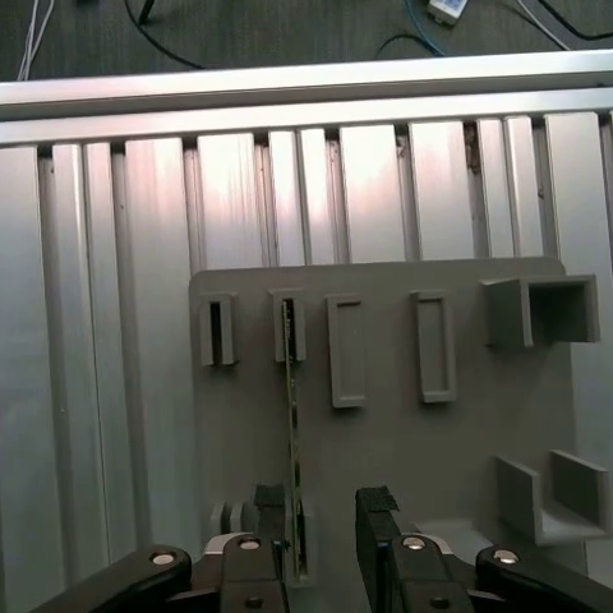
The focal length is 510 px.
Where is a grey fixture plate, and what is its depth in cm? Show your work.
Pixel: (411, 396)
Edges: (198, 444), (574, 426)
Size in pixels = √((574 - 198)² + (444 - 426)²) = 376 px
Real size ≈ 20.5 cm
Depth = focal length · real size / size in pixels = 510 · 20.5 / 376 = 27.8 cm
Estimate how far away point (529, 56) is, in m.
0.29
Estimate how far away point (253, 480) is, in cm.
26.7
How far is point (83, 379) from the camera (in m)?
0.27
